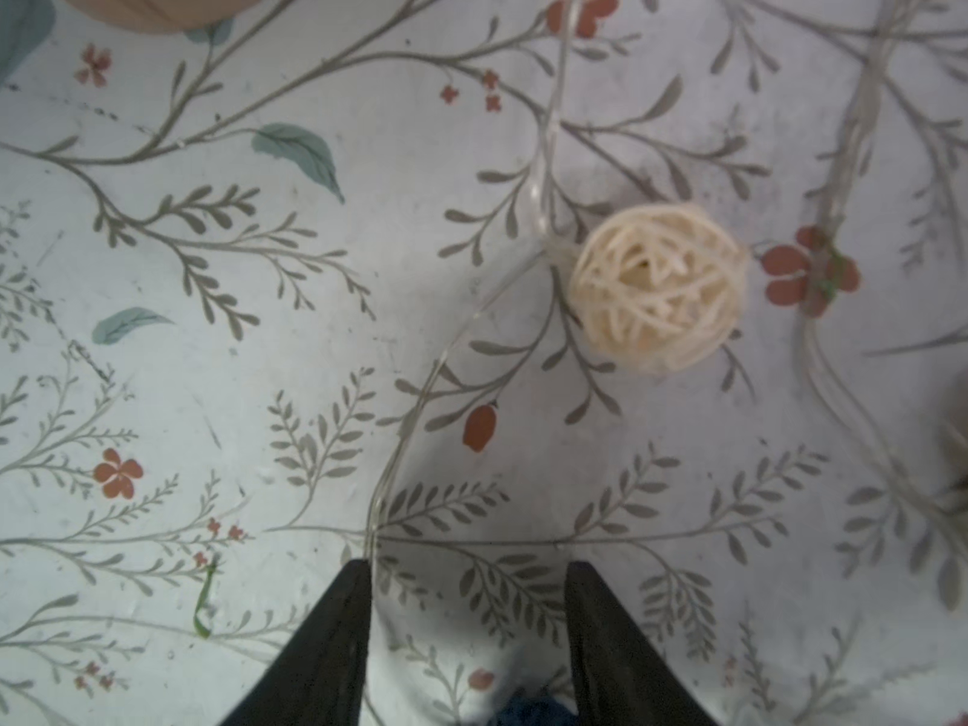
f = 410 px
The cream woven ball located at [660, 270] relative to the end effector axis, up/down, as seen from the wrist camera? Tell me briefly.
Just 6.9 cm up.
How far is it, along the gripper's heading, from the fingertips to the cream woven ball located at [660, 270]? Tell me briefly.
0.7 cm in the pointing direction.
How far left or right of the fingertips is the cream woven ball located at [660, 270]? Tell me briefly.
3.3 cm to the right, approximately.
